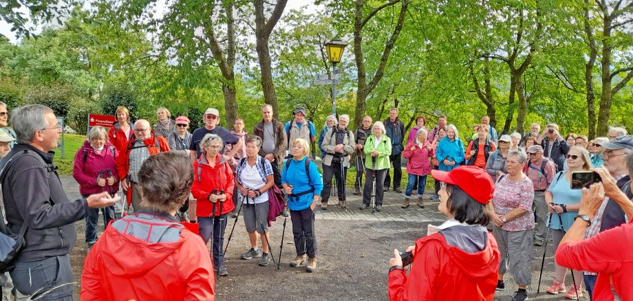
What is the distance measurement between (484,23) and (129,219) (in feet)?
41.1

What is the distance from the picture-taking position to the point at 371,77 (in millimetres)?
26766

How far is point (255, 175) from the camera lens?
6.50 metres

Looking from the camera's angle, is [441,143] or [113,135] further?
[441,143]

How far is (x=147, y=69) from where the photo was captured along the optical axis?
16.4m

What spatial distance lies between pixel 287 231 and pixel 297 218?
2.30 metres

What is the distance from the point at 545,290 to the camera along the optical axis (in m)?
5.85

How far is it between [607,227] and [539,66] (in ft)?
71.7

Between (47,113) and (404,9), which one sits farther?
(404,9)

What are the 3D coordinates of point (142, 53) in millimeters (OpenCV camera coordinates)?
(-7131, -3996, 18188)

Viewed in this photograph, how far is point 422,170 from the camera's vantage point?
11133mm

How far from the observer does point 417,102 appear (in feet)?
75.3

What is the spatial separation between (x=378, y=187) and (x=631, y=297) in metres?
8.30

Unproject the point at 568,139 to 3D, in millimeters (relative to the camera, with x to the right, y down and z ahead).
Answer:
(5882, -249, 10336)

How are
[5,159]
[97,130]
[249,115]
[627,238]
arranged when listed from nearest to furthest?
[627,238] → [5,159] → [97,130] → [249,115]

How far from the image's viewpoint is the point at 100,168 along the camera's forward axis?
22.7 ft

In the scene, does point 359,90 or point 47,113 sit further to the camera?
point 359,90

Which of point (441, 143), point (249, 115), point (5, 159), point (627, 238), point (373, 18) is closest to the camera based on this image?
point (627, 238)

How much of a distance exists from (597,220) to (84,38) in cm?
817

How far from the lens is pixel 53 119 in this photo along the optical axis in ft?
9.78

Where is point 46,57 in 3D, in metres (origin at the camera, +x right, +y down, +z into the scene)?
(-21.39, -7.38, 35.09)

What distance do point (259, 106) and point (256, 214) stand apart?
21.1m

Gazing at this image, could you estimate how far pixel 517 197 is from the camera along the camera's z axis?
17.6 feet
